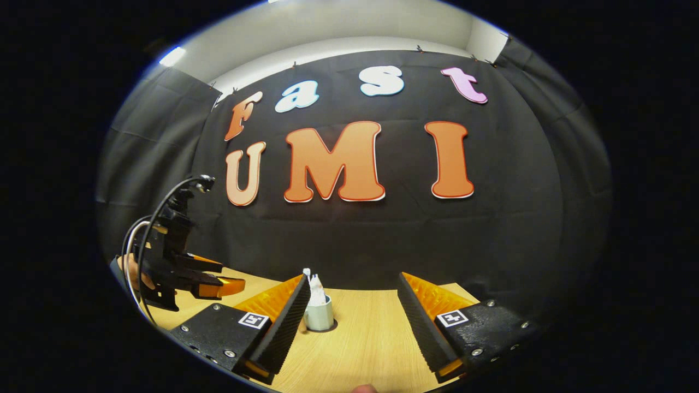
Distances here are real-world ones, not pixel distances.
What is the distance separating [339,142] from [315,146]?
0.09 m

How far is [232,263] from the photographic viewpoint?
2.276 feet

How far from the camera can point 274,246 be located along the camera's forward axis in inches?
24.93

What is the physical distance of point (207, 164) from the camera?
76.4 cm

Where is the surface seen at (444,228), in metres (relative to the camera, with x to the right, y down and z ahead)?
(0.294, 0.097, 0.495)

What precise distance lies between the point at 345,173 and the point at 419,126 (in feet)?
1.03

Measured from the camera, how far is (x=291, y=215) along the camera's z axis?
619 millimetres

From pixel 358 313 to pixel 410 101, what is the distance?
815 millimetres

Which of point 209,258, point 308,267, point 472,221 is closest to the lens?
point 472,221

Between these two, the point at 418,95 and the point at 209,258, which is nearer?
the point at 418,95

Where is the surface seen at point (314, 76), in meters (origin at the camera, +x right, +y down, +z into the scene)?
(-0.183, -0.694, 0.632)

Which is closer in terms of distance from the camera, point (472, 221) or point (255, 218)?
point (472, 221)

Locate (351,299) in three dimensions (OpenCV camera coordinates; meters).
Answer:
(0.000, 0.372, 0.501)

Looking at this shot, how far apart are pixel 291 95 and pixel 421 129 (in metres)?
0.62

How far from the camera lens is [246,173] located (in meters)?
0.68

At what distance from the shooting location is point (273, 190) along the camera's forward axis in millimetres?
641

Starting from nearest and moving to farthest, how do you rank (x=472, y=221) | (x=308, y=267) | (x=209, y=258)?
(x=472, y=221)
(x=308, y=267)
(x=209, y=258)

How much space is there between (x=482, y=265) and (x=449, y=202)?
0.30 m

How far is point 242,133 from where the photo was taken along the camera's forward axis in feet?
2.33

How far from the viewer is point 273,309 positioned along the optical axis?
8.2 cm

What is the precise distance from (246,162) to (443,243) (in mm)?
885

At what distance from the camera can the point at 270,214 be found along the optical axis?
642mm
